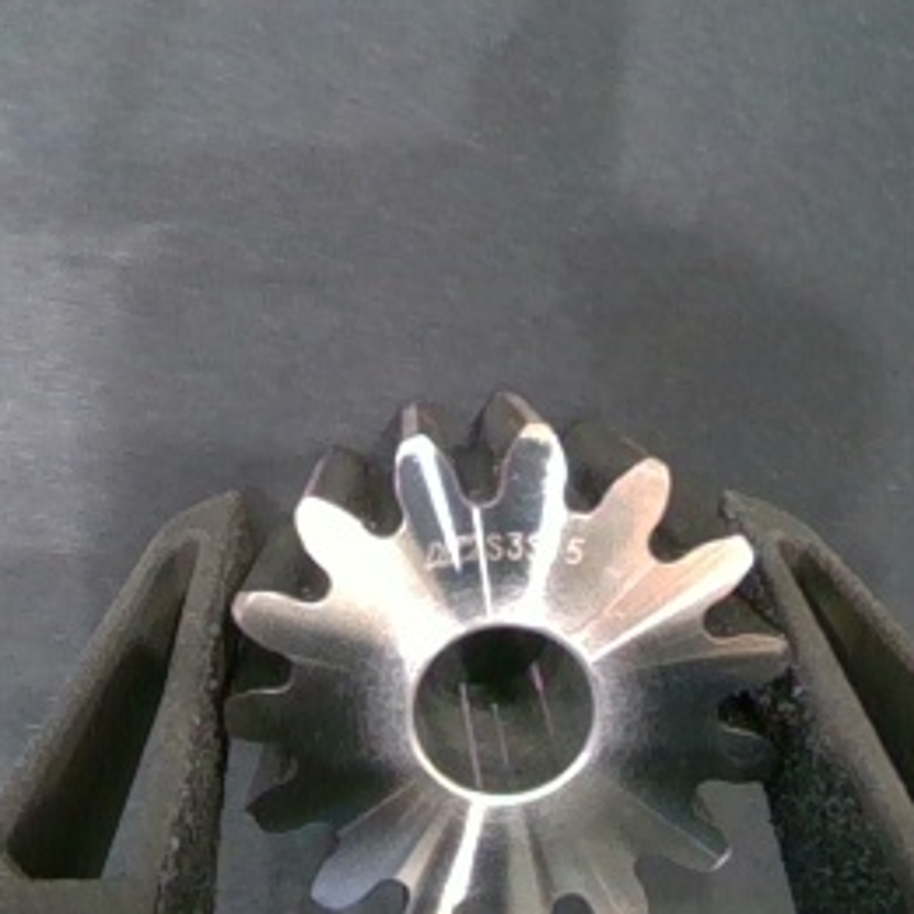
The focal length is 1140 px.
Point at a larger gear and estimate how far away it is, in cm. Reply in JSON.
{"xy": [492, 709], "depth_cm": 10.4}
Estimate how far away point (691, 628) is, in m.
0.098
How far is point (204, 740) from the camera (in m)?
0.091
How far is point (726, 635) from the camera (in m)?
0.099
